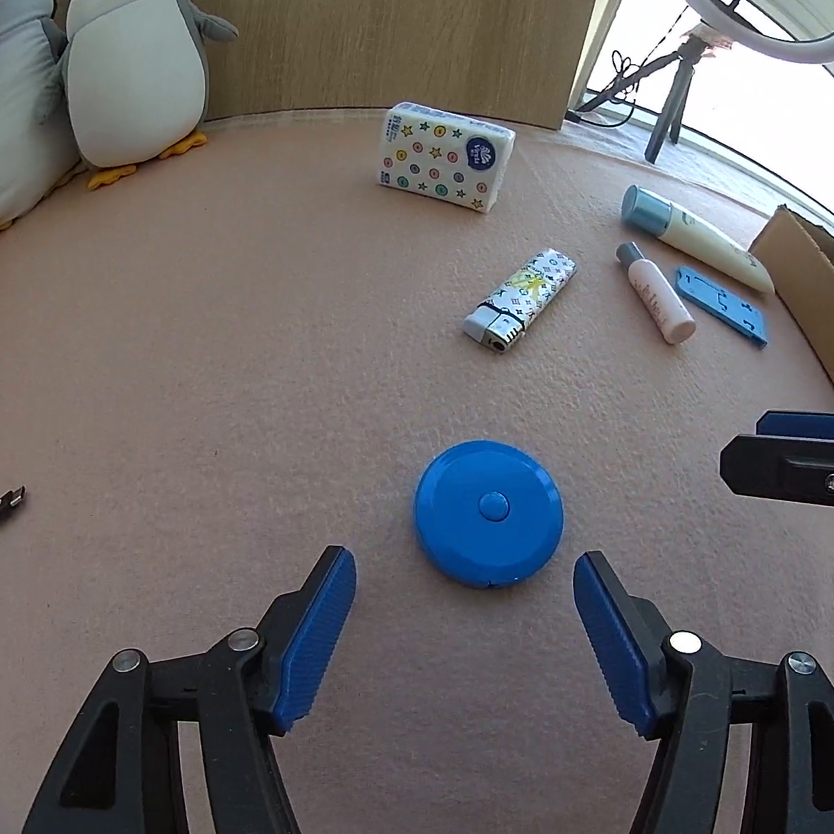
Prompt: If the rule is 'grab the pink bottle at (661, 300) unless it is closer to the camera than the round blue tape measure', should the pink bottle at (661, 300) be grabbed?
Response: Yes.

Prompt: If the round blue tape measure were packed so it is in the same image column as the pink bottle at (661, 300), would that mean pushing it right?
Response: Yes.

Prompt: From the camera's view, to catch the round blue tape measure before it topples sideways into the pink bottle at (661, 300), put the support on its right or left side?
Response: Right.

